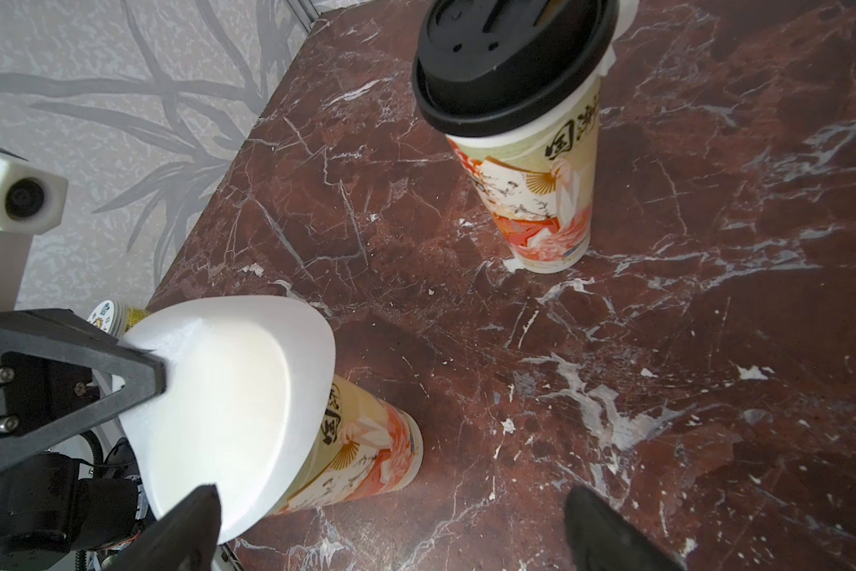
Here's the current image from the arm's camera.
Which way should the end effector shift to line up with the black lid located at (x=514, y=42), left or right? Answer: right
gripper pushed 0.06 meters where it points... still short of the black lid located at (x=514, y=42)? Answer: yes
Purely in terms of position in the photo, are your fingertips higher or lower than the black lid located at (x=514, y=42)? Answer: lower
